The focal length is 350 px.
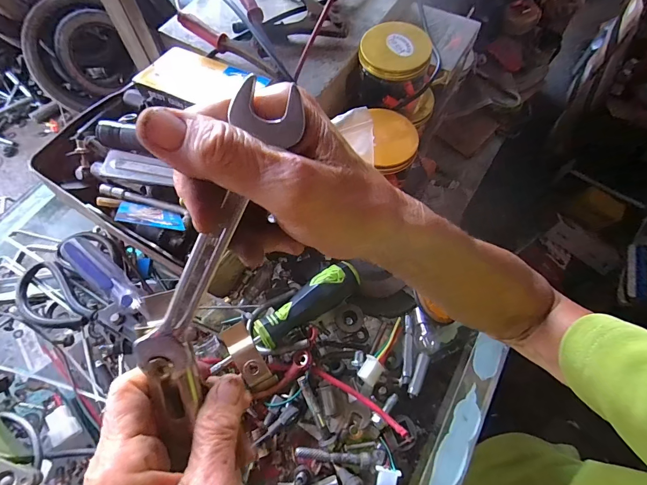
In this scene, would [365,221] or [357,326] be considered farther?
[357,326]

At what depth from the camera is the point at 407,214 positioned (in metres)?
0.17

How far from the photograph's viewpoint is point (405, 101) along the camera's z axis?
43.3 centimetres

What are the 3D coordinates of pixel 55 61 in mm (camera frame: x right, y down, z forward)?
(-1296, -877, 1707)

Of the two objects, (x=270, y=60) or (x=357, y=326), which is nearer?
(x=357, y=326)

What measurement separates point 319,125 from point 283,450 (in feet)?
0.92

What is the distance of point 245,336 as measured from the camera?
1.012 feet

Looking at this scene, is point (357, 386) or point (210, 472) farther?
point (357, 386)

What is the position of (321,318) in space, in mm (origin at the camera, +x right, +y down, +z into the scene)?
(-2, 75, 348)

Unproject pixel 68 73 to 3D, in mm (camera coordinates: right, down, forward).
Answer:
(-1268, -844, 1758)

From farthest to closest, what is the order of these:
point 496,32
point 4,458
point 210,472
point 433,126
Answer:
point 496,32, point 433,126, point 4,458, point 210,472

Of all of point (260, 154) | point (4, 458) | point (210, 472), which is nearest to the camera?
point (260, 154)

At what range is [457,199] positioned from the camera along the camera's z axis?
55.6 centimetres

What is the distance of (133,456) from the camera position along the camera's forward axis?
0.16 metres

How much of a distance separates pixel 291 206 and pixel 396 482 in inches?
10.63

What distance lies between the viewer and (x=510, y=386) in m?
0.56

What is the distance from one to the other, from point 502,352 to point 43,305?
1.502 ft

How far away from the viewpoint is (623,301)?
3.358ft

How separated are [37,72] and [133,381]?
2.19 m

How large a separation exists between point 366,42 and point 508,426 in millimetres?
602

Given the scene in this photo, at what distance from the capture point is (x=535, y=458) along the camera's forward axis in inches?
16.73

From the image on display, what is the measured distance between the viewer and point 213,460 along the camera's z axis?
0.17 metres

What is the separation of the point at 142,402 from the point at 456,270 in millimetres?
193
